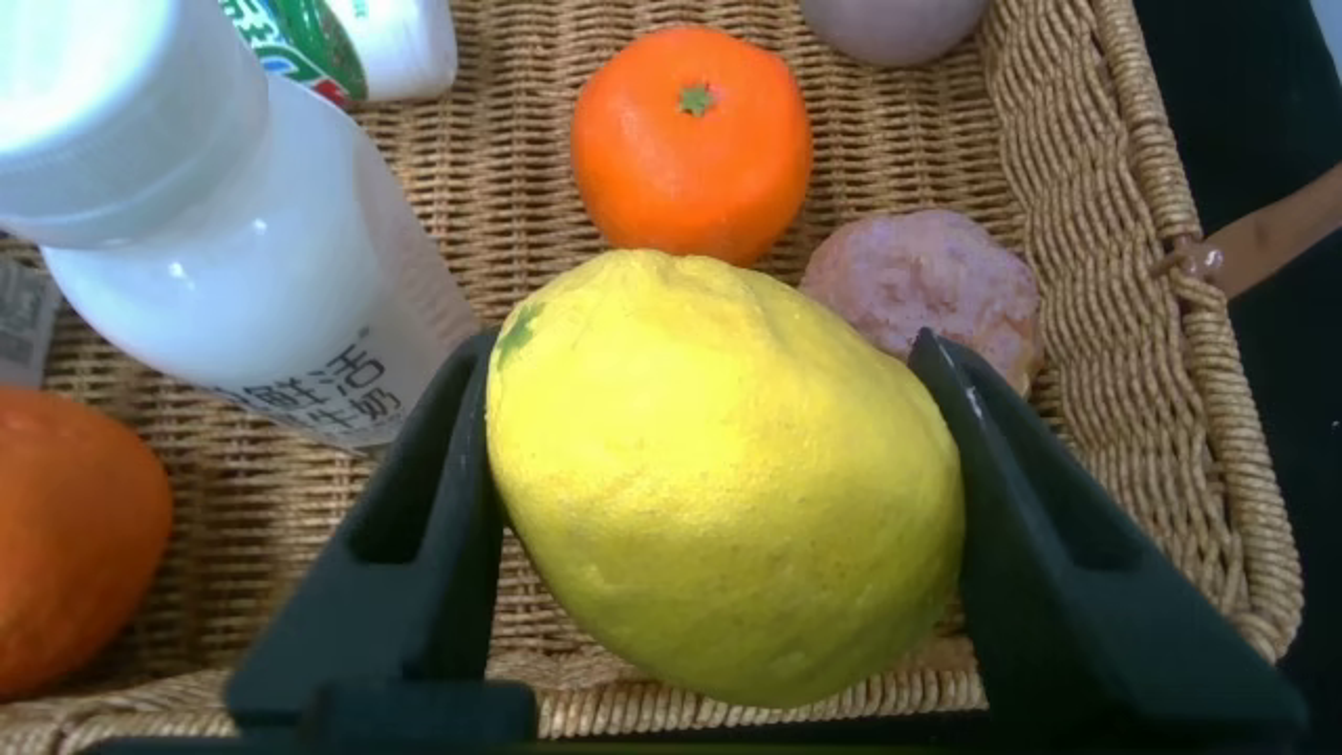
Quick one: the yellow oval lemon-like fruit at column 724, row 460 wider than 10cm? Nope
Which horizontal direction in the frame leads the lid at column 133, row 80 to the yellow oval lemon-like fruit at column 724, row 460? right
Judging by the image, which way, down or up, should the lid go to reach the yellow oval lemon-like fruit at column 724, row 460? down
